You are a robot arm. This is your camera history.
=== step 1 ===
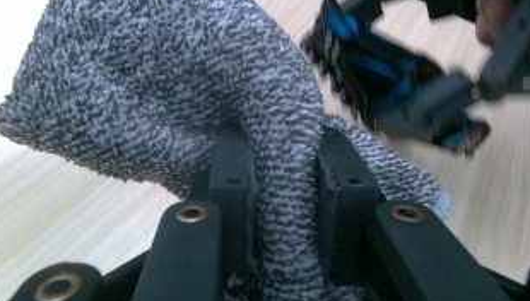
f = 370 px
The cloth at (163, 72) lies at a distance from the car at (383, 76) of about 12.8 cm.
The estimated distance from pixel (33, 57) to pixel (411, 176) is 10.6 cm.
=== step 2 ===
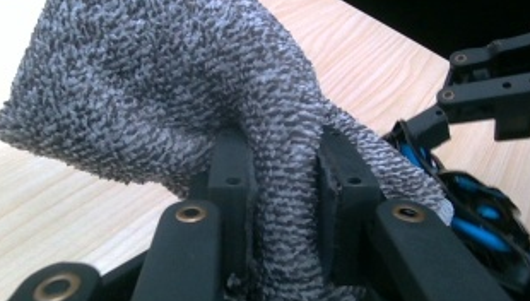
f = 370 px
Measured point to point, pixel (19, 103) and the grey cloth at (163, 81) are 3.8 cm apart.
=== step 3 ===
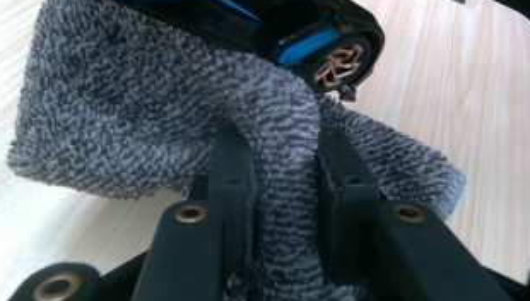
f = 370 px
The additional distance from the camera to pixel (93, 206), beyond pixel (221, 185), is 8.5 cm.
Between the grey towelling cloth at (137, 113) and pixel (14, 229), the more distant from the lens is pixel (14, 229).
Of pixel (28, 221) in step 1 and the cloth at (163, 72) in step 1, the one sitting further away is pixel (28, 221) in step 1.
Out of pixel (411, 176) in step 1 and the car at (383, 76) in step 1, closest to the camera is pixel (411, 176) in step 1.
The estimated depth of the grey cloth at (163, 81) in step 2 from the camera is 9.2 cm.
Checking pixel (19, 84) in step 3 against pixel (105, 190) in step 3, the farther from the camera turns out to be pixel (19, 84) in step 3.
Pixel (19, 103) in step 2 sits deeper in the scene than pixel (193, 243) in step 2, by 2.9 cm.
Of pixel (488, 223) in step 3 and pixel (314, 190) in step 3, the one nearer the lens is pixel (314, 190) in step 3.
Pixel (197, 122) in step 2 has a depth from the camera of 9.7 cm.
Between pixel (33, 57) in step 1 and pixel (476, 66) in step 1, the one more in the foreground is pixel (33, 57) in step 1.
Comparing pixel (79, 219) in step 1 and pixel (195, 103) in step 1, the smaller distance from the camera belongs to pixel (195, 103) in step 1.
